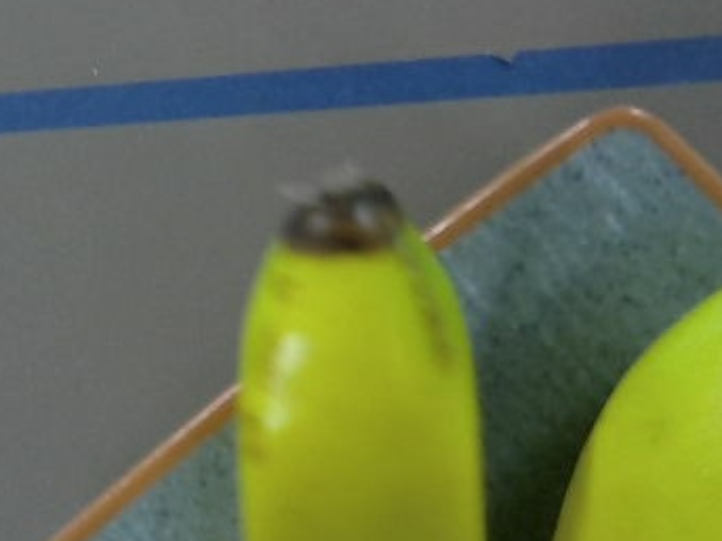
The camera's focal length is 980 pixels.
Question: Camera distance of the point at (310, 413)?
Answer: 14 centimeters

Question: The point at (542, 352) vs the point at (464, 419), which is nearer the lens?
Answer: The point at (464, 419)

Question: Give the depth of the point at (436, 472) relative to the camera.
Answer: 15 centimeters

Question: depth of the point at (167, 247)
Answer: 23 centimeters

